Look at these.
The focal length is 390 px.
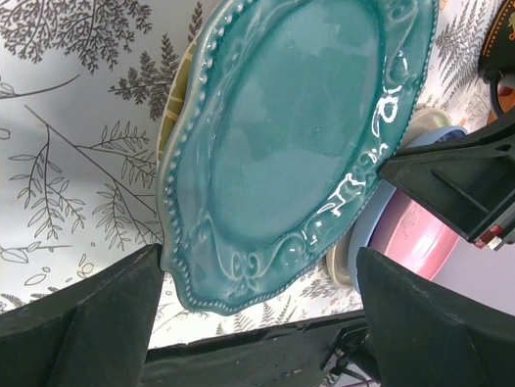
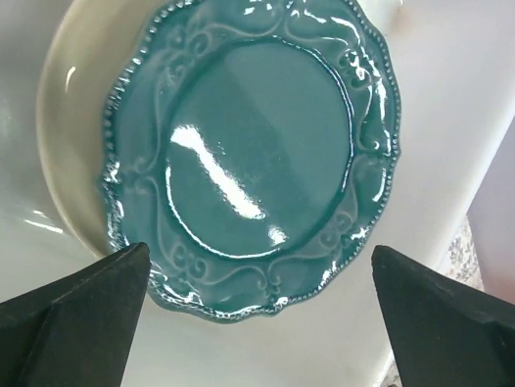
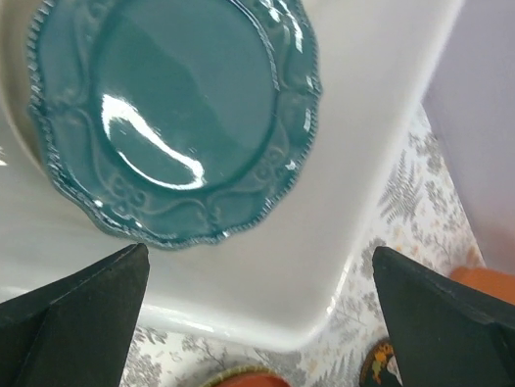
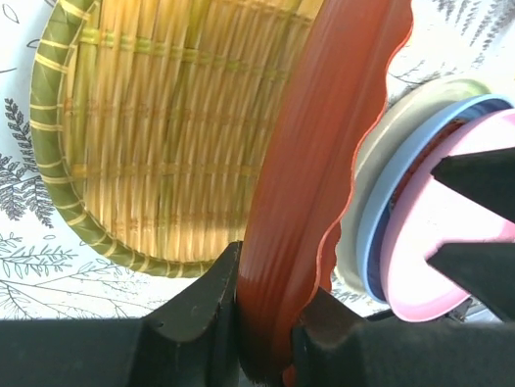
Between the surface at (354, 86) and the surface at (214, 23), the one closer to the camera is the surface at (354, 86).
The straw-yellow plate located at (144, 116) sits 173 mm from the camera.
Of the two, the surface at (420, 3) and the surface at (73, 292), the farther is the surface at (420, 3).
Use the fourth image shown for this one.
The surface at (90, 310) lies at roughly 217 mm from the camera.
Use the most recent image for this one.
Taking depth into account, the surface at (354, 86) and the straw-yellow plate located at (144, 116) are 123 mm apart.
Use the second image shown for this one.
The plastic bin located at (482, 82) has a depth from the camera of 296 mm.
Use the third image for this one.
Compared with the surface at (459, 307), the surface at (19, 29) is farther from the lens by 107 mm.
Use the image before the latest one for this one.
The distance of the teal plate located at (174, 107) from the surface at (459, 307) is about 212 mm.
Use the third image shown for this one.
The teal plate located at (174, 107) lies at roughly 253 mm from the camera.
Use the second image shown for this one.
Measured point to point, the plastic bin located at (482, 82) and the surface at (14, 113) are 319 mm apart.
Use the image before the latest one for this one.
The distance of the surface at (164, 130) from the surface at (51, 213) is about 103 mm.
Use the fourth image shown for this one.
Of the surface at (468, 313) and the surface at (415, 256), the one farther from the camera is the surface at (468, 313).
